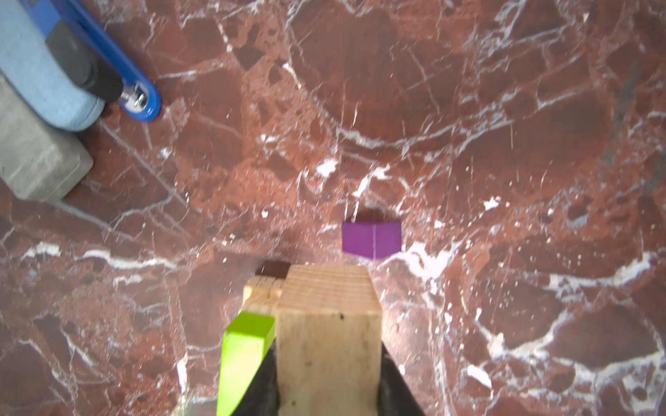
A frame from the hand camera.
> A curtain drawn across the picture starting from the right side would cover which first, the purple block near [373, 240] or the green block near [248, 338]?
the purple block
> Suppose this photo were printed on window glass so it reads correctly from indoors. Seen from outdoors, is the green block near [248, 338] to the left or right of the purple block near [373, 240]?
right
> If y counts upward from the bottom of the image, does max(y of the green block near [248, 338], y of the purple block near [373, 240]) equal the y of the green block near [248, 338]?
no
> Would the purple block near [373, 240] need a longer hook than the pale wood block near [329, 309] to pull it in to the camera?
yes
